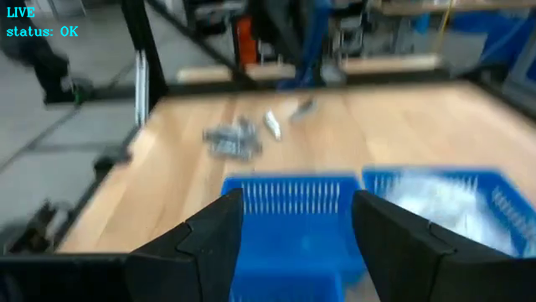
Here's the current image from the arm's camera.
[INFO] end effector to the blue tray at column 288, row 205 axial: 193 millimeters.
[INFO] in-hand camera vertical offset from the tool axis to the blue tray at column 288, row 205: Down: 123 millimeters.
